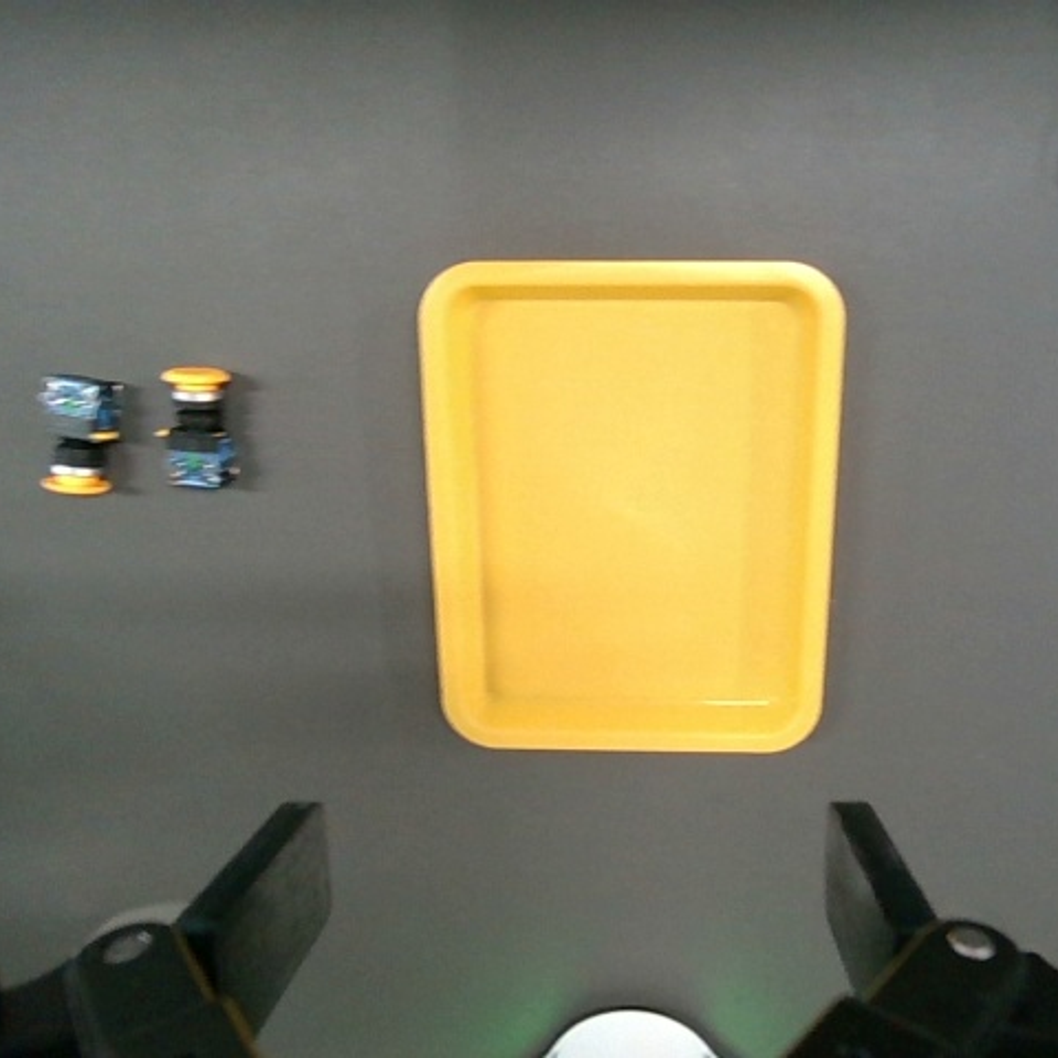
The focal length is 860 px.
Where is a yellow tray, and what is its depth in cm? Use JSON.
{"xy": [633, 417], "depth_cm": 57.6}
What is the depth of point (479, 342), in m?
0.57
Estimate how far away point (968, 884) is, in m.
0.66
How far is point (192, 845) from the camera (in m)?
0.68
